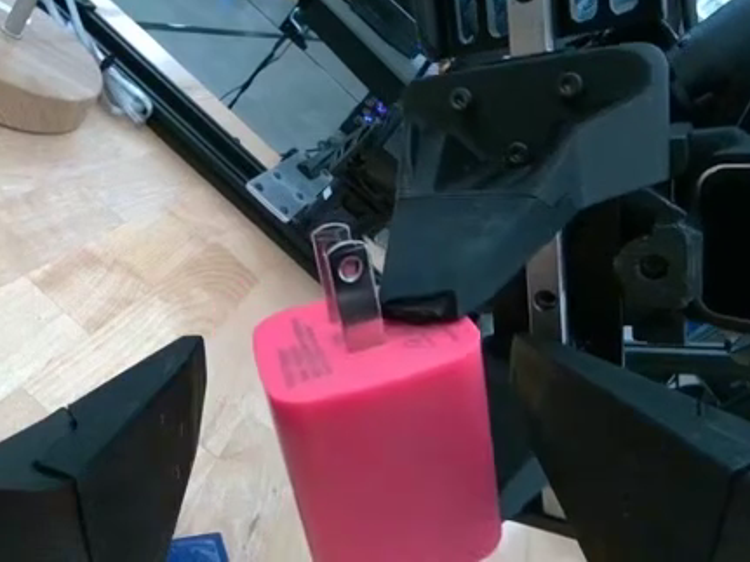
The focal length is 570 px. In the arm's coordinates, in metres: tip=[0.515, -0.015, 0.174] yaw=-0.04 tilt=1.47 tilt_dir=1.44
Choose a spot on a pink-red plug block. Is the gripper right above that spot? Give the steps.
Pink-red plug block: pixel (381, 406)
Where the gripper would land: (356, 352)
Gap right in the image ≈ -0.005 m (as if seen from straight overhead; perspective puts the point's pixel right of the landing spot)
Gap up in the image ≈ -0.025 m
Image right, in the arm's axes = (cos(yaw), sin(yaw)) = (cos(-0.04), sin(-0.04)) = (0.999, -0.040)
Image up, in the arm's axes = (-sin(yaw), cos(yaw)) = (0.040, 0.999)
Move = gap right × image right + gap up × image up = -0.005 × (0.999, -0.040) + (-0.025) × (0.040, 0.999) = (-0.006, -0.025) m
Target = tip + move = (0.515, -0.015) + (-0.006, -0.025) = (0.509, -0.040) m
Distance to move = √((-0.006)² + (-0.025)²) = 0.026 m
Lined up (within 0.02 m)? 0.026 ≥ 0.02, so no
